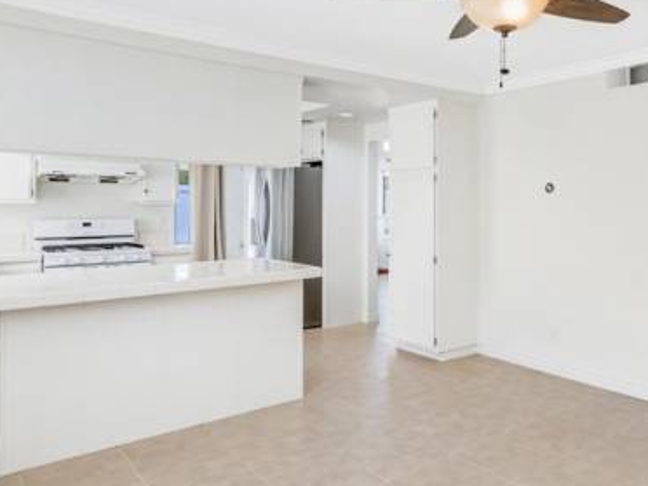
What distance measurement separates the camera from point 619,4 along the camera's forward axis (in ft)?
9.12

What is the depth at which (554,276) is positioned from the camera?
4.49 meters

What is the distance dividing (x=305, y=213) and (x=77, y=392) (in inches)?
134

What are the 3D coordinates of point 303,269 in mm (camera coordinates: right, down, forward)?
(-93, 178, 4331)

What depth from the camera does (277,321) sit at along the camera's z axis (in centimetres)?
432

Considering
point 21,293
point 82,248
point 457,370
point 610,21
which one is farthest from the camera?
point 82,248

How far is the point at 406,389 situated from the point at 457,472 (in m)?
1.38

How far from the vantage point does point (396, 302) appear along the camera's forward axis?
18.3 ft

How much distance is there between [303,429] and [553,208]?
255 centimetres

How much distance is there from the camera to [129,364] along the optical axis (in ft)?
12.6

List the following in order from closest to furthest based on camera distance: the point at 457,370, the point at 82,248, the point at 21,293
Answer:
the point at 21,293 → the point at 457,370 → the point at 82,248

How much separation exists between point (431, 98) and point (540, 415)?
286 cm

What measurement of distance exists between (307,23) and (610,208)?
255 cm

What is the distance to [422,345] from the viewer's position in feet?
17.3

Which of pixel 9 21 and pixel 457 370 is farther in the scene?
pixel 457 370

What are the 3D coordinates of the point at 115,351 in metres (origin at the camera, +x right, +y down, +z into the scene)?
(-1.14, 0.61, 3.79)

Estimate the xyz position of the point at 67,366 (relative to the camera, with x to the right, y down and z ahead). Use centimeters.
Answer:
(-134, 66, 366)

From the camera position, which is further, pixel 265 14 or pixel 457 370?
pixel 457 370

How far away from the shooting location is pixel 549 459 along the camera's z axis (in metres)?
3.07

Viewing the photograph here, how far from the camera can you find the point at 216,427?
3.98m

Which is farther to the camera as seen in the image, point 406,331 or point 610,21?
point 406,331

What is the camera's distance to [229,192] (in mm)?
6351

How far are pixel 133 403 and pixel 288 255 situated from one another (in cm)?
302
